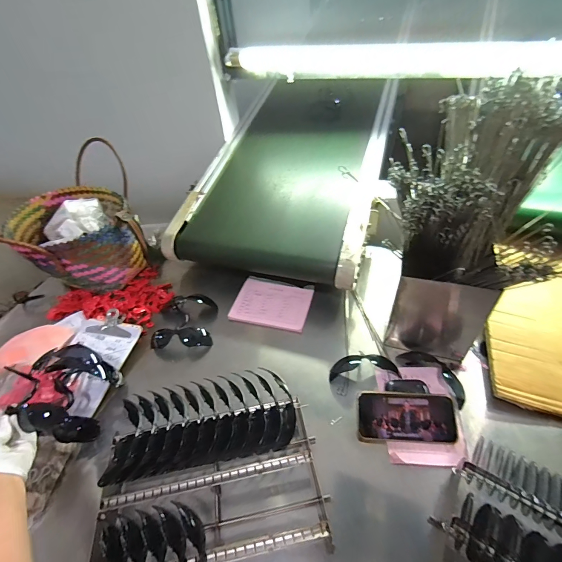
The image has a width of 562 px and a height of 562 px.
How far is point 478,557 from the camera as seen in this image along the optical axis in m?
0.373

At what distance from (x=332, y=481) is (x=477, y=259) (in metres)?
0.856

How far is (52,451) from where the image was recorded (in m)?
0.544

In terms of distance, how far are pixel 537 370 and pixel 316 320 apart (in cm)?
42.1

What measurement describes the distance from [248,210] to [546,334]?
0.705m

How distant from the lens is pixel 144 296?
81.5 cm

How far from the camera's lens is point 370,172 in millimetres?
822

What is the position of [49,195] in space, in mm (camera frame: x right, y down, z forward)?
(-576, -212, 800)

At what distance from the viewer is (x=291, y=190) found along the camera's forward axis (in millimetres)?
848

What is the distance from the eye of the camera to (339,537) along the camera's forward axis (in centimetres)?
95.0

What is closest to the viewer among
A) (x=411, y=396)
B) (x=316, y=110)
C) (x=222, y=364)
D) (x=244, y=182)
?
(x=411, y=396)

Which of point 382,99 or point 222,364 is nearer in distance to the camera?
point 222,364

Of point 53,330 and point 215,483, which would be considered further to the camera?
point 53,330

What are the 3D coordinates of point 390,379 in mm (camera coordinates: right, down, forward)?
(210, 190, 618)

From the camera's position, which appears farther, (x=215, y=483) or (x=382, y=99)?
(x=382, y=99)

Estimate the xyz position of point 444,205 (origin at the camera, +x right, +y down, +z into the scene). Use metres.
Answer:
(0.207, -0.096, 0.409)

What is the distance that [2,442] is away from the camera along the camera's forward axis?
460 mm

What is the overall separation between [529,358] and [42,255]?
1.010 metres

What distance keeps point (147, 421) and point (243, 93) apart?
0.993 m

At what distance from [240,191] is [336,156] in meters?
0.289

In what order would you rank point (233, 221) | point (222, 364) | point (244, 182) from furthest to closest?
1. point (244, 182)
2. point (233, 221)
3. point (222, 364)

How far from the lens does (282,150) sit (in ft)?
3.263

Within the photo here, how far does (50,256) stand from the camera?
0.711m
